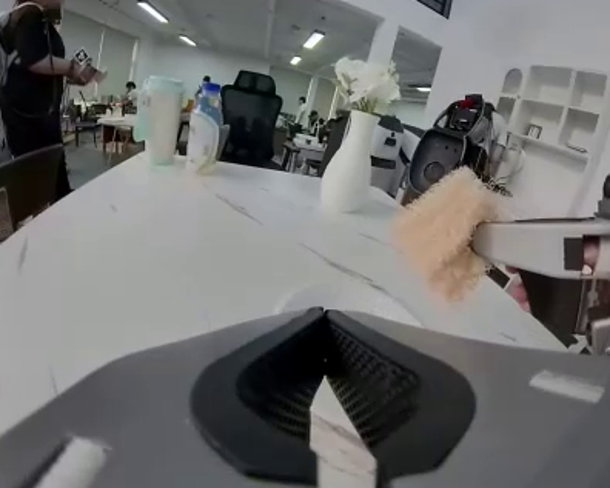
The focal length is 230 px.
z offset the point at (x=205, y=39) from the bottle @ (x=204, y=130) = 3.40 metres
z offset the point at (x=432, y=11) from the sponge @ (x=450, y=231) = 1.76 metres
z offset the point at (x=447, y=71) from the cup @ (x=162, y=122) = 1.77 metres
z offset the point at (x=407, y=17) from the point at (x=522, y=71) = 0.76 metres
